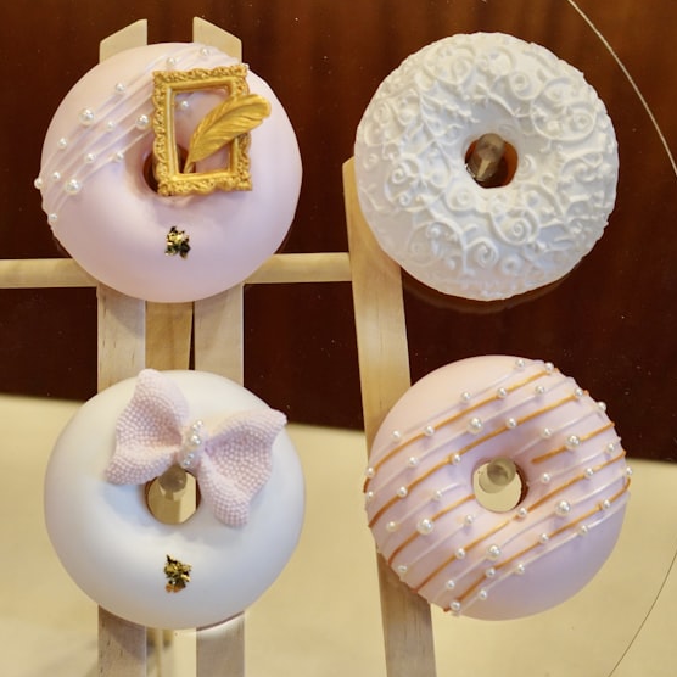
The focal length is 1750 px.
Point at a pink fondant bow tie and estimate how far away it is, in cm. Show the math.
Position in the image: (194, 447)
Edges: (117, 420), (269, 473)
Span in the image = √((269 − 117)² + (473 − 420)²) = 161 px
Real span ≈ 4.7 cm
Distance = focal length × real span ÷ span in the image = 1750 × 4.7 ÷ 161 = 51.1 cm
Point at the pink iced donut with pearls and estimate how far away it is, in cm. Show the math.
Position in the image: (456, 499)
Edges: (404, 582), (587, 395)
Span in the image = √((587 − 404)² + (582 − 395)²) = 262 px
Real span ≈ 7.9 cm
Distance = focal length × real span ÷ span in the image = 1750 × 7.9 ÷ 262 = 52.8 cm
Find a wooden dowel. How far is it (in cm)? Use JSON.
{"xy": [82, 279], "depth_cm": 57.3}
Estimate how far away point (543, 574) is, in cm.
52.4
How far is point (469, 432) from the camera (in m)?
0.527
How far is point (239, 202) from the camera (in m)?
0.538
